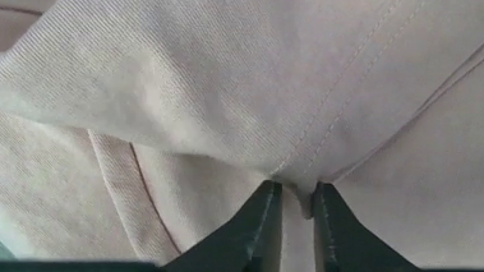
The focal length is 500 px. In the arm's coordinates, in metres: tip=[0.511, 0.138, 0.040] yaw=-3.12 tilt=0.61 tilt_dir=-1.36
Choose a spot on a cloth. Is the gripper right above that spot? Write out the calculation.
Cloth: pixel (151, 22)
Where the gripper would land: (295, 192)
Offset right in the picture ≈ -0.035 m
Offset up in the picture ≈ 0.051 m
Picture right, in the arm's axes = (cos(yaw), sin(yaw)) = (cos(-3.12), sin(-3.12)) = (-1.000, -0.022)
Picture up, in the arm's axes = (-sin(yaw), cos(yaw)) = (0.022, -1.000)
Move = offset right · picture right + offset up · picture up = -0.035 · (-1.000, -0.022) + 0.051 · (0.022, -1.000) = (0.036, -0.050) m
Target = tip + move = (0.511, 0.138) + (0.036, -0.050) = (0.547, 0.088) m
Length of the move = √(0.036² + (-0.050)²) = 0.062 m
Lined up (within 0.02 m)? 0.062 ≥ 0.02, so no
